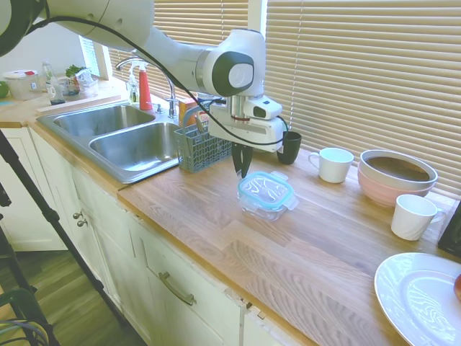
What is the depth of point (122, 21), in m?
0.357
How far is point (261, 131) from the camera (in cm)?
64.9
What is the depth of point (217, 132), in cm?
72.8
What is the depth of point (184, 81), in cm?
58.9
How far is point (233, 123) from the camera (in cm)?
69.1
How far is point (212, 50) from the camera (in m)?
0.531
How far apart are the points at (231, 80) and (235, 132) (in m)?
0.179
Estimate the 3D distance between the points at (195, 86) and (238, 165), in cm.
24.5
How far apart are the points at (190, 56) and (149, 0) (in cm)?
18.7
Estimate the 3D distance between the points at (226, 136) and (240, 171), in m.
0.101
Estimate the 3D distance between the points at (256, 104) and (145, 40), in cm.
27.9
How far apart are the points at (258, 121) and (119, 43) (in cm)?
33.3
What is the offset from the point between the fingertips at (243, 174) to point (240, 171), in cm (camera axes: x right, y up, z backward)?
-0.6, 0.6, 1.3
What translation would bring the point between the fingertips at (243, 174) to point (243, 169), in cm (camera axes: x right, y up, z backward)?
-0.1, 1.3, 2.1
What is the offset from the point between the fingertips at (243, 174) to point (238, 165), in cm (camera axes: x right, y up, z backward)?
-1.2, 2.3, 1.7
